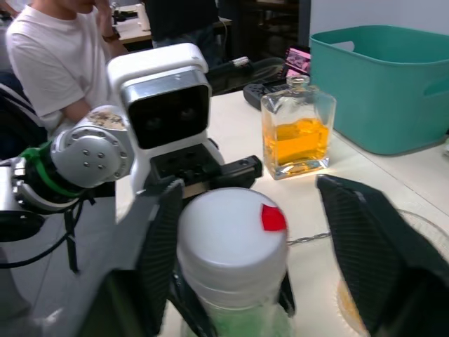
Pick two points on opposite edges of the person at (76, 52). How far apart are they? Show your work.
Physical span ≈ 34.0 cm
Edge pixels: (15, 75), (118, 38)
Span in the image = √((118 - 15)² + (75 - 38)²) = 109 px
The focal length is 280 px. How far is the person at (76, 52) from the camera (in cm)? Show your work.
Depth = focal length × physical span / span in the image = 280 × 34.0 / 109 = 87.3 cm
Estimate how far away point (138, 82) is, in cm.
12.0
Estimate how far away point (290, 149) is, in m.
0.390
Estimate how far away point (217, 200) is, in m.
0.108
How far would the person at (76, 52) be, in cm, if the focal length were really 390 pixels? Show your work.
Depth = focal length × physical span / span in the image = 390 × 34.0 / 109 = 121.7 cm
